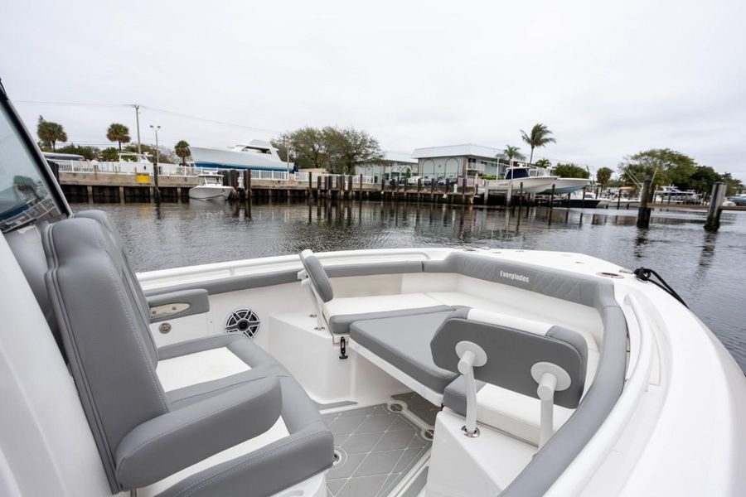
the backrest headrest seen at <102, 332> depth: 1312 millimeters
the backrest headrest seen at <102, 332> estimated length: 850 millimeters
